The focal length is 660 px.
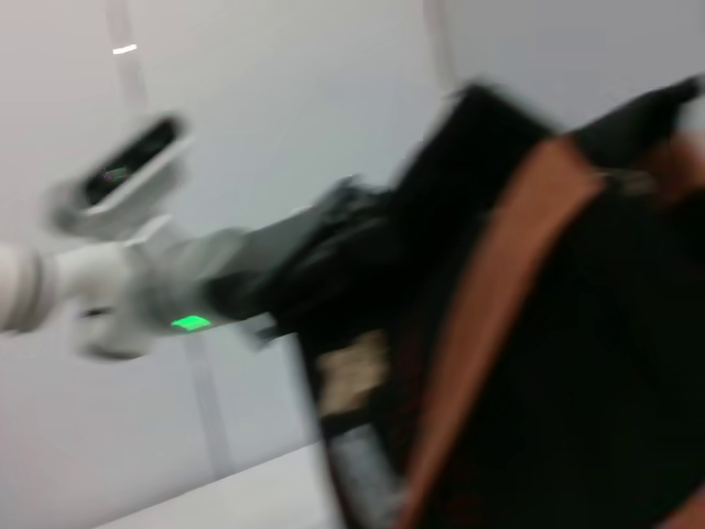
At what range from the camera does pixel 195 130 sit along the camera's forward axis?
78.8cm

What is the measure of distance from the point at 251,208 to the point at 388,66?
0.867ft

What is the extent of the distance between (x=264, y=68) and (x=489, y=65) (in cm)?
28.8

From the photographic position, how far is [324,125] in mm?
846

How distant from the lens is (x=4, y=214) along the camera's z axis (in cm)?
71.9

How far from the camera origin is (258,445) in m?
0.796

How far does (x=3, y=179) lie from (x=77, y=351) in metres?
0.200

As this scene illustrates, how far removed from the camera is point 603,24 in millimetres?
693

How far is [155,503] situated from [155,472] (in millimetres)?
34

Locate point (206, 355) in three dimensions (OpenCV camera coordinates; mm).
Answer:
(-177, 103, 774)

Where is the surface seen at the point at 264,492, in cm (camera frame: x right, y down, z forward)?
(-10.5, 25.0, 74.3)

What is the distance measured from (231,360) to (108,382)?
0.135 metres

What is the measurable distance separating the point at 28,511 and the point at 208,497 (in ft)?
0.609

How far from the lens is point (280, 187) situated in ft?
2.703

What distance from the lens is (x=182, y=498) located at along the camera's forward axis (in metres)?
0.763

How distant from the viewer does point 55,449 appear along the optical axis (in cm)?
72.1

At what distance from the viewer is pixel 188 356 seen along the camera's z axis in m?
0.767

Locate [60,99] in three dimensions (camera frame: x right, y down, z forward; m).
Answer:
(-0.329, -0.183, 0.740)
